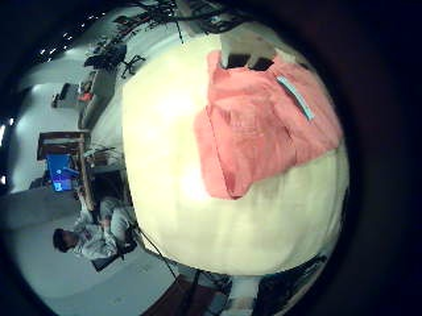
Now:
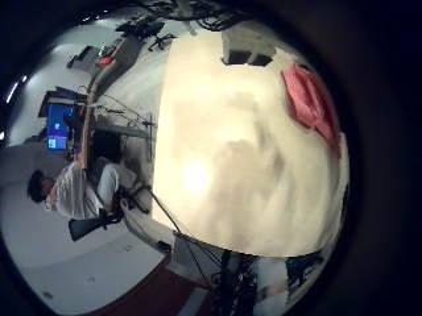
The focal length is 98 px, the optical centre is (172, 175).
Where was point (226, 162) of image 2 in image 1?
[171, 214]
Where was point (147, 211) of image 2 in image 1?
hidden
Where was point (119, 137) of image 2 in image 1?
[118, 172]
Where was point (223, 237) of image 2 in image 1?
[189, 260]
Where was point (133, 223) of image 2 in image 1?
hidden
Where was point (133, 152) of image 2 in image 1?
hidden
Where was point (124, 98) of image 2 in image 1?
[113, 131]
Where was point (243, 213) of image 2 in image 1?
[194, 246]
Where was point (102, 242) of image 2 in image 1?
[122, 267]
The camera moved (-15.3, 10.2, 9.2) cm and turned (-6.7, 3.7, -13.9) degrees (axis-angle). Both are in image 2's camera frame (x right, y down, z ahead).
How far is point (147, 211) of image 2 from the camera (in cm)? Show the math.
In image 1: hidden, so can't triangulate
Estimated depth ≈ 140.1 cm
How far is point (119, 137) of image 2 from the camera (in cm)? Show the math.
In image 1: (118, 172)
Lens distortion: too large to triangulate
Estimated depth ≈ 164.0 cm
